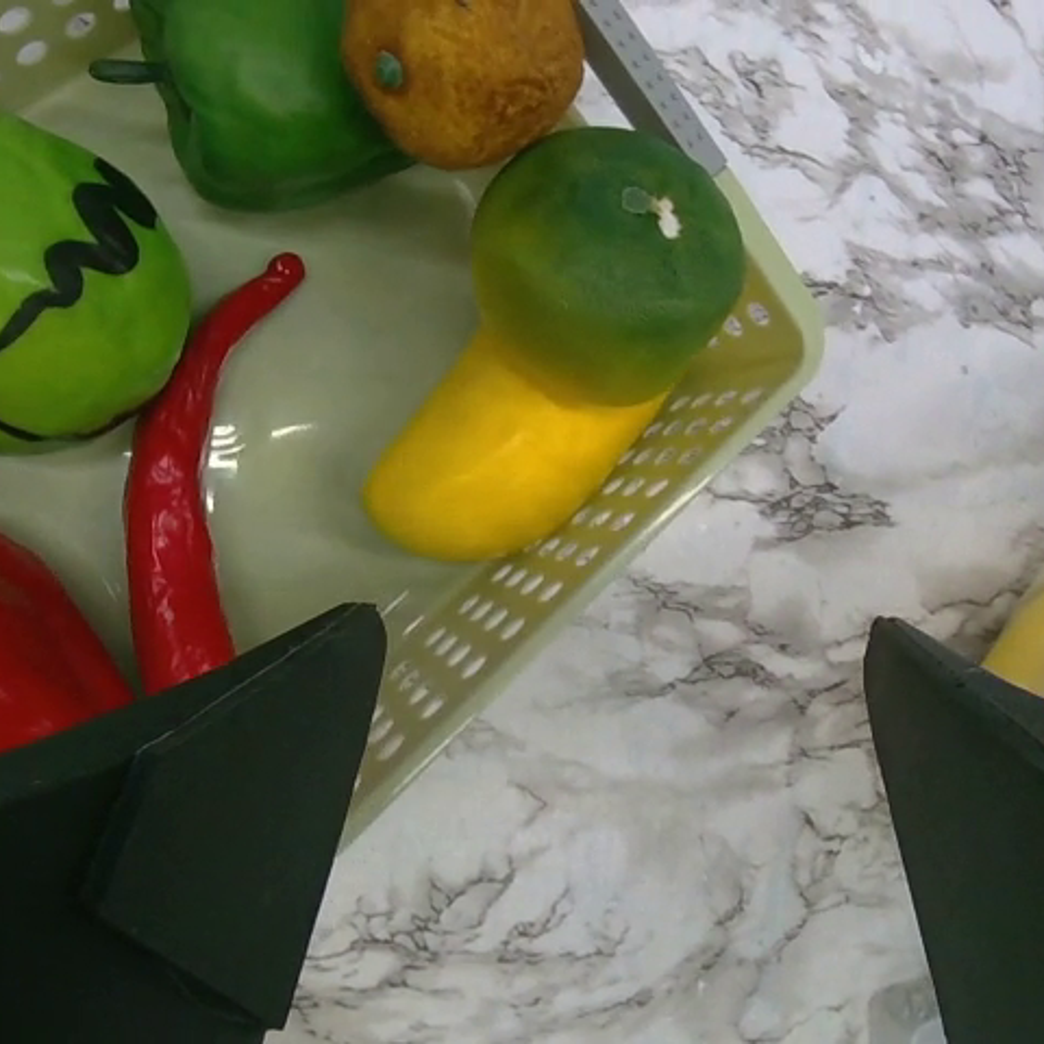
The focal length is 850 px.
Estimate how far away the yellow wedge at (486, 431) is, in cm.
25.9
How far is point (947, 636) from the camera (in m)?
0.395
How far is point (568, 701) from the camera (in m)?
0.320
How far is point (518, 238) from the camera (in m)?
0.210
